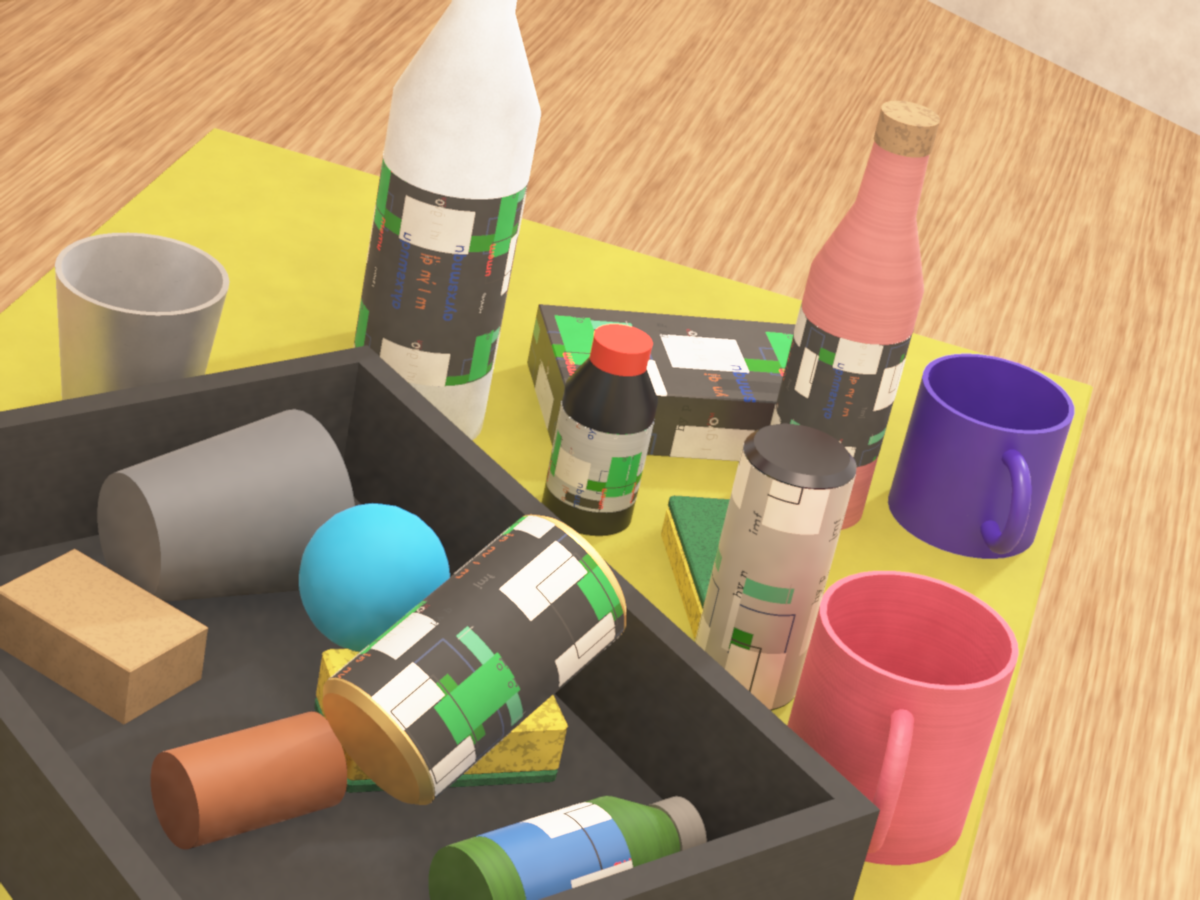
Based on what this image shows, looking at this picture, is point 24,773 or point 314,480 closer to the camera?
point 24,773

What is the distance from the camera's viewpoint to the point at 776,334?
151.5cm

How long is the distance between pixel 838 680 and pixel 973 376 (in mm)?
352

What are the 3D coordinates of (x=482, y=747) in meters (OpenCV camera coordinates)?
(-0.048, 0.122, 1.090)

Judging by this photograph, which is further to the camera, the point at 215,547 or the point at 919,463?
the point at 919,463

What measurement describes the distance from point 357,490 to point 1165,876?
1.42 meters

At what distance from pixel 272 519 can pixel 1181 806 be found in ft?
5.40

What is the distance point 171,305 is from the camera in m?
1.35

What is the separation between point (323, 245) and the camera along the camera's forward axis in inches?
62.76

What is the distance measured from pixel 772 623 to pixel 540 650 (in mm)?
169

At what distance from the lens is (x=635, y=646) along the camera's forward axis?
1.18 metres

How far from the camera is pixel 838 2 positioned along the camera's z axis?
446.4 cm

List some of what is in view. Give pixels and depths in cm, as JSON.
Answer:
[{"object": "mug", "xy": [978, 464], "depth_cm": 139.2}, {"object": "cylinder", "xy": [247, 780], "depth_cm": 108.8}]

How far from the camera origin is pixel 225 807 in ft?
3.55

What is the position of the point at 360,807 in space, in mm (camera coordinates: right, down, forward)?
(-103, 154, 1141)

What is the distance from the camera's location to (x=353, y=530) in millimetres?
1155

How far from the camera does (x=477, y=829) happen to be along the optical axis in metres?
1.14

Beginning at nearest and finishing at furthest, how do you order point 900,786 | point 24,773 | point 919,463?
point 24,773, point 900,786, point 919,463
